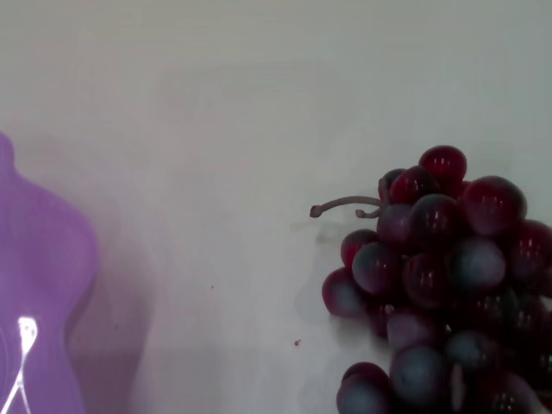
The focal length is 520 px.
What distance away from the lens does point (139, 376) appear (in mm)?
237

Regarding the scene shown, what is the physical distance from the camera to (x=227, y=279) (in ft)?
0.83

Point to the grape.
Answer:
[431,260]

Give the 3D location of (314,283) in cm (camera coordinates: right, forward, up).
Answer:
(1.5, 24.7, -3.6)

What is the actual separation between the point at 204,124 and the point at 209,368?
13.9cm

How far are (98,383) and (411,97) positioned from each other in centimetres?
21.7

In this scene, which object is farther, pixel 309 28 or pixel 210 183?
pixel 309 28

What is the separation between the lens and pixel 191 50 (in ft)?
1.10

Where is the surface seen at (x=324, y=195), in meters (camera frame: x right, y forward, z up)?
(0.022, 0.269, 0.007)

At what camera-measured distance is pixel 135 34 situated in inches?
13.80

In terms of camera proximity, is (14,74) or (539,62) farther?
(14,74)

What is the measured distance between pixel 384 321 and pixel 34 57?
29.3 centimetres

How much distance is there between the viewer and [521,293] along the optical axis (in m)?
0.18

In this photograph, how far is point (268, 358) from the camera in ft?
0.76

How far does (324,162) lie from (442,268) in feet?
0.37

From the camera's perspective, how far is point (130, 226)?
10.87 inches

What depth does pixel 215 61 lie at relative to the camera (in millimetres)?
328
